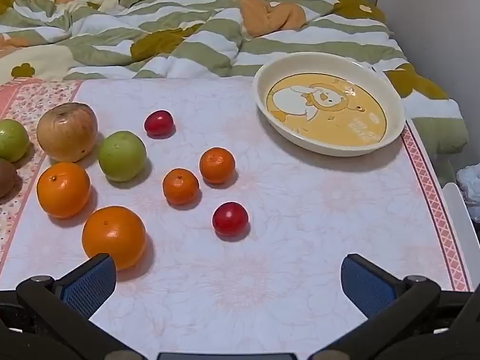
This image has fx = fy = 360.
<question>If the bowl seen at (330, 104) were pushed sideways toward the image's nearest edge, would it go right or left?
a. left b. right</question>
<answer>b. right</answer>
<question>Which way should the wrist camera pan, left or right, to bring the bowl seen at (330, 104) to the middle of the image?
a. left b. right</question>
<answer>b. right</answer>
